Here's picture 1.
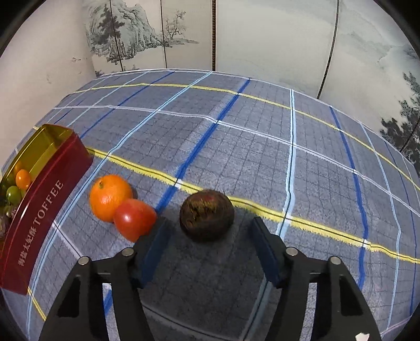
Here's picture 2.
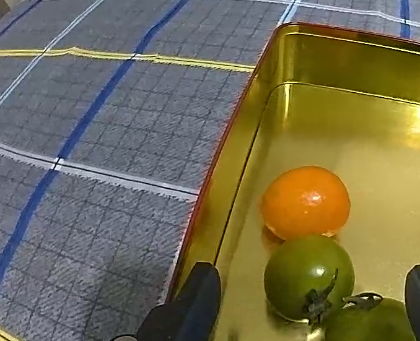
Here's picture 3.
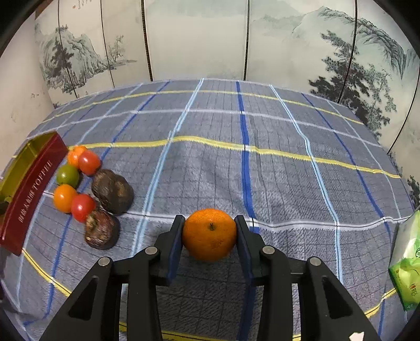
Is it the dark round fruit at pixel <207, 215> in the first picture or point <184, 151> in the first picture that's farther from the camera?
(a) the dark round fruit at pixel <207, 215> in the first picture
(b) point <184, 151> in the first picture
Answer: (b)
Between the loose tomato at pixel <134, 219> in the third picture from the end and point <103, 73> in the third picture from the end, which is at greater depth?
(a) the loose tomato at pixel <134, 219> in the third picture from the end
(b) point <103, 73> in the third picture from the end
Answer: (b)
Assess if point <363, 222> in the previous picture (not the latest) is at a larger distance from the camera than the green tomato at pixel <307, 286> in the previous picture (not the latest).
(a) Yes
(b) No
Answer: (a)
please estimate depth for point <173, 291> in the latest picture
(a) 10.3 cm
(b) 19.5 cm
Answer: (a)
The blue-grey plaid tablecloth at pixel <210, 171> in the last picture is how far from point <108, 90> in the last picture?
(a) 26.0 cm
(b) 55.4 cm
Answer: (b)
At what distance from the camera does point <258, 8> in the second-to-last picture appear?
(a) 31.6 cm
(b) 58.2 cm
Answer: (a)
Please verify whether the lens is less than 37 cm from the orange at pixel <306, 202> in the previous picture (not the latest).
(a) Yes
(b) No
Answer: (a)
